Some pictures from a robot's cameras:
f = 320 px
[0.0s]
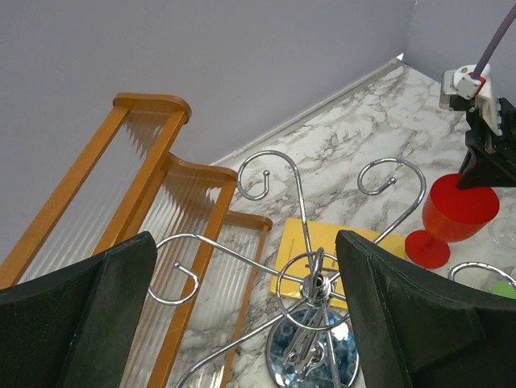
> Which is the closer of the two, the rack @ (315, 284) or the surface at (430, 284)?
The surface at (430, 284)
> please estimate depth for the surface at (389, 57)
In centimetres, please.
Approx. 86.5 cm
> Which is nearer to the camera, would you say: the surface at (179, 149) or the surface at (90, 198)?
The surface at (90, 198)
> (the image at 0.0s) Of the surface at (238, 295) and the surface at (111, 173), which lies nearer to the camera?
The surface at (111, 173)
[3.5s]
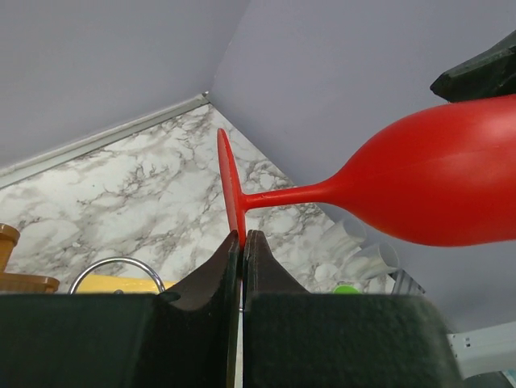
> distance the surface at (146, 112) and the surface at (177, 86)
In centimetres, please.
Approx. 10.1 cm
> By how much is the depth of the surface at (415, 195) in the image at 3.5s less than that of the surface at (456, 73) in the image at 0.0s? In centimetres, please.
19.3 cm
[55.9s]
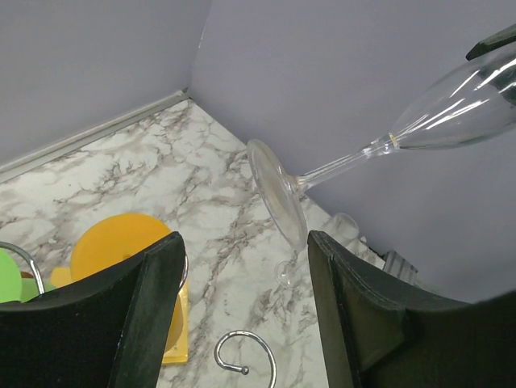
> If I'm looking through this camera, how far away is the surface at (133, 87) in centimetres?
Approx. 73.9 cm
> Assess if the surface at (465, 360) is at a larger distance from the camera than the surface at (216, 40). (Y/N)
N
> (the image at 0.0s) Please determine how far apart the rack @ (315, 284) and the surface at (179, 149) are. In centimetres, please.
Approx. 52.0 cm
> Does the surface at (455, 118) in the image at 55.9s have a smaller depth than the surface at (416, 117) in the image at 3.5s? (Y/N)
N
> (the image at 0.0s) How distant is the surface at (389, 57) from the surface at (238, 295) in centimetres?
Approx. 75.0 cm
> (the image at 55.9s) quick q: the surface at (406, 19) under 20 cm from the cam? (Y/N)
N
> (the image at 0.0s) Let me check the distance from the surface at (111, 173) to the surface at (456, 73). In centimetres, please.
Approx. 39.8 cm
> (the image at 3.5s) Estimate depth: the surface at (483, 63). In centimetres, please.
Approx. 19.9 cm
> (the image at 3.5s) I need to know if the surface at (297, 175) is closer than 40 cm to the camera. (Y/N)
N
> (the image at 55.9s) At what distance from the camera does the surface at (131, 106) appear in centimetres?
Approx. 78.2 cm
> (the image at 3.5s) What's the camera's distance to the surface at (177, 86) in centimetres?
Approx. 76.9 cm
